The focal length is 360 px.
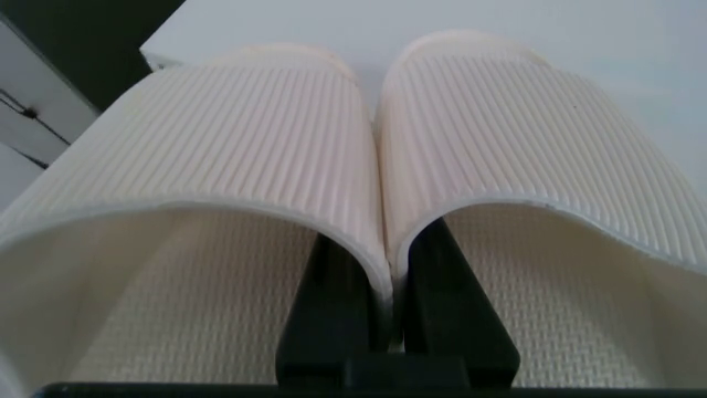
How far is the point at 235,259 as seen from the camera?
0.16 m

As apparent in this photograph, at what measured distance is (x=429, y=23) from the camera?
0.36 m

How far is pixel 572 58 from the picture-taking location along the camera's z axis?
319 mm

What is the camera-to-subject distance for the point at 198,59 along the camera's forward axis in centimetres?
35.5

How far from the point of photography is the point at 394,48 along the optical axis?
34.2 centimetres

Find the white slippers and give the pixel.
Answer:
[265, 144]

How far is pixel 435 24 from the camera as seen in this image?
35.5 cm
